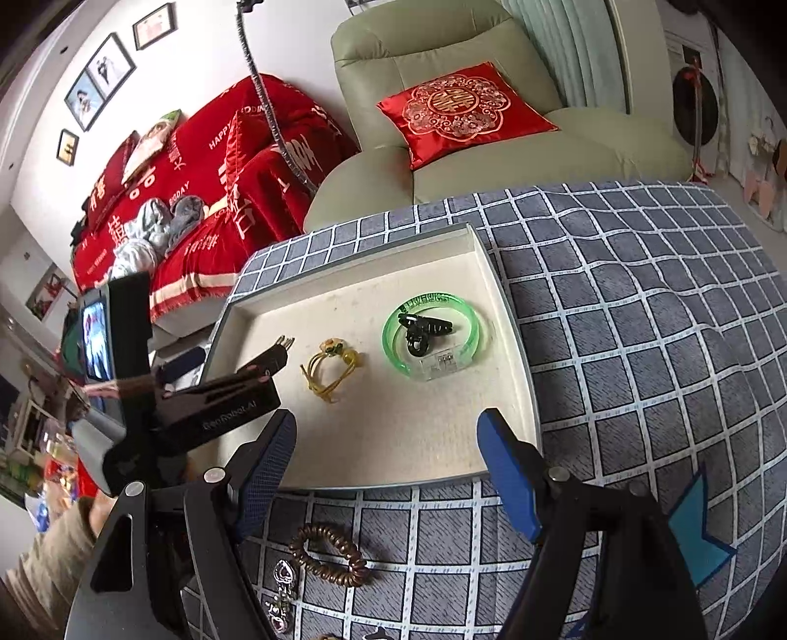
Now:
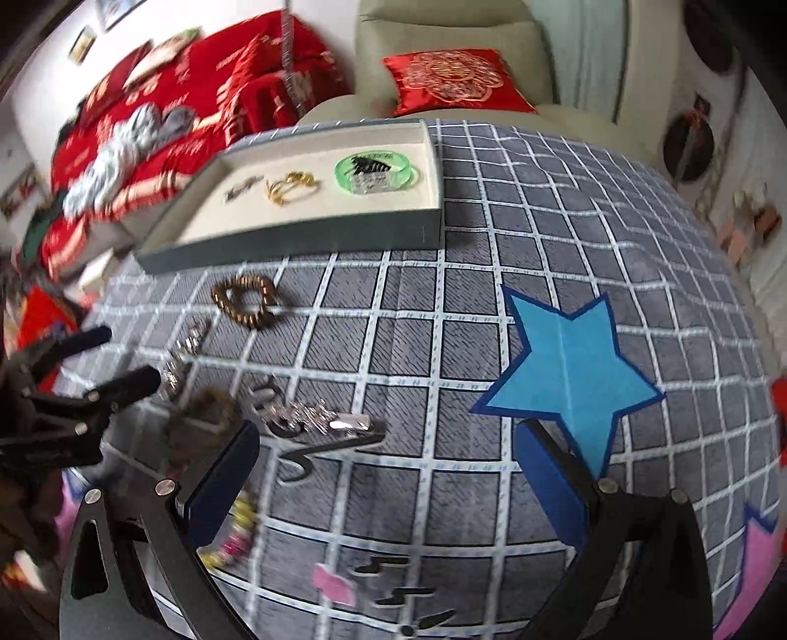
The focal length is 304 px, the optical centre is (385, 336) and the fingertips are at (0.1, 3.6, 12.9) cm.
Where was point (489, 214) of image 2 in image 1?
[585, 387]
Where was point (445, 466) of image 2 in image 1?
out of view
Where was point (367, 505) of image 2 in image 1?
out of view
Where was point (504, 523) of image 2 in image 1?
out of view
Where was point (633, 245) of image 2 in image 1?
[732, 371]
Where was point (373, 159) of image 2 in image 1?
[425, 316]
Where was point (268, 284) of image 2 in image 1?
[349, 543]
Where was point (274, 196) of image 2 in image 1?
[317, 388]
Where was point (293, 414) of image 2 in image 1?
out of view
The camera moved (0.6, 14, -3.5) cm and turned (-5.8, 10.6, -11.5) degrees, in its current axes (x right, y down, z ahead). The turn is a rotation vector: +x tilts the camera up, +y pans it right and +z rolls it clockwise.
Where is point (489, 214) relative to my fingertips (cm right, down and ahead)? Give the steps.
In image 1: (585, 387)
Lens distortion: too large to triangulate
Depth: about 23.0 cm
Right of the camera: about 8.7 cm
Down from the camera: about -10.2 cm
Offset = (right, down, depth) - fingertips = (8.7, -10.2, 23.0) - (0.1, 3.6, 12.9) = (8.6, -13.8, 10.1) cm
Between the fingers? no
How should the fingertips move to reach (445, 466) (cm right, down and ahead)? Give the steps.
In image 1: out of view, so can't triangulate
Depth: about 13.4 cm
Right of the camera: about 2.9 cm
Down from the camera: about 6.2 cm
Offset = (right, down, depth) - fingertips = (2.9, 6.2, 13.4) - (0.1, 3.6, 12.9) = (2.8, 2.6, 0.5) cm
Between the fingers? no
